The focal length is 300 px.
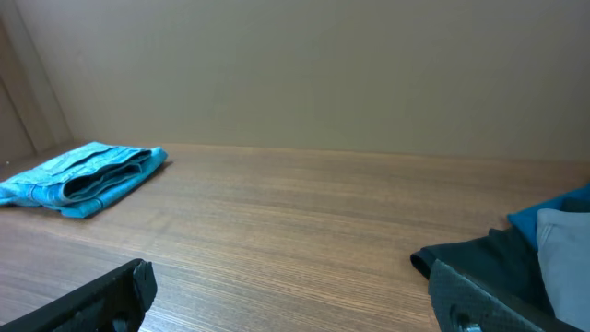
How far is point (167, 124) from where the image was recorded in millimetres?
775

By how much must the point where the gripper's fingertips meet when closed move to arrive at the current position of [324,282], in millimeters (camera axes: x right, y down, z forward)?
(36, 92, 228)

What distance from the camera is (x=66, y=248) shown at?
42.5cm

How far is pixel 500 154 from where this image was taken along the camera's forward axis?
0.53 metres

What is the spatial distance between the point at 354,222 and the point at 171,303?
24.5 cm

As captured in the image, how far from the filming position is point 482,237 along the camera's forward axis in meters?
0.34

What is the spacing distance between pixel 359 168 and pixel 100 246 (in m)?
0.43

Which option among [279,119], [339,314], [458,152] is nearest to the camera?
[339,314]

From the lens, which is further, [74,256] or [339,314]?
[74,256]

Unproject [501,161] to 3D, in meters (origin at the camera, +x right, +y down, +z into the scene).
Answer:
(0.365, -0.005, 0.519)

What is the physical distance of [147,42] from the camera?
2.225ft

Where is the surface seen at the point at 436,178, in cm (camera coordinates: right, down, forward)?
(23.9, 2.2, 49.4)

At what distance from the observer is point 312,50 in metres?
0.56

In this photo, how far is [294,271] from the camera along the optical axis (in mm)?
342

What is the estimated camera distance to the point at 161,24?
2.106ft

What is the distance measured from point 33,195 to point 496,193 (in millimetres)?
746

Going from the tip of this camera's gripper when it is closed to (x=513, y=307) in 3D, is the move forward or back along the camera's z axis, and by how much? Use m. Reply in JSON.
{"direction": "back", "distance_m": 0.031}

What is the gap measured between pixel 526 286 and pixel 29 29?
114.4 centimetres

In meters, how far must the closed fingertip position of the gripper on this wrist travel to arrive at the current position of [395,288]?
0.26

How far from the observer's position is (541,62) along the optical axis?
0.45 m

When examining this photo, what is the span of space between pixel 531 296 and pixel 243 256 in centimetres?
29.7

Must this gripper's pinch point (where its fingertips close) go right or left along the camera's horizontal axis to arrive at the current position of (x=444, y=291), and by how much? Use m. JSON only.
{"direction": "right", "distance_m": 0.046}

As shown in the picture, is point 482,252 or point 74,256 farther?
point 74,256

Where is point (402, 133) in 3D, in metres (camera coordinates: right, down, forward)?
(0.211, -0.061, 0.573)

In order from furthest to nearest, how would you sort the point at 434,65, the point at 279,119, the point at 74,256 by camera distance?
1. the point at 279,119
2. the point at 434,65
3. the point at 74,256

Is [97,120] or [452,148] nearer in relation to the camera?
[452,148]

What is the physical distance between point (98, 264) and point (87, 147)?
0.40 meters
